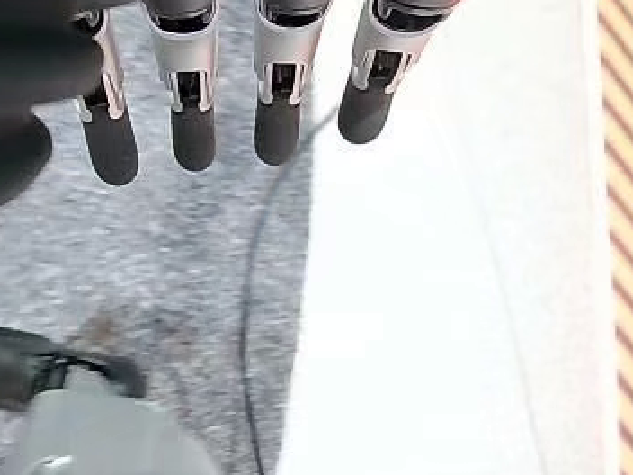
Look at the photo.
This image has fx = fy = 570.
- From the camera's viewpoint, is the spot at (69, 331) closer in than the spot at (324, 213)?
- yes
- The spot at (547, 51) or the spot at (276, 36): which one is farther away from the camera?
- the spot at (547, 51)
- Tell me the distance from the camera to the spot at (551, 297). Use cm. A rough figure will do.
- 78 centimetres
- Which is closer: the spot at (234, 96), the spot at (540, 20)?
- the spot at (234, 96)
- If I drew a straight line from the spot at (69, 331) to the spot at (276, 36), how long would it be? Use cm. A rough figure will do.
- 44 centimetres
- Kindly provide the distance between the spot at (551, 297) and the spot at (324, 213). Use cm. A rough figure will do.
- 32 centimetres
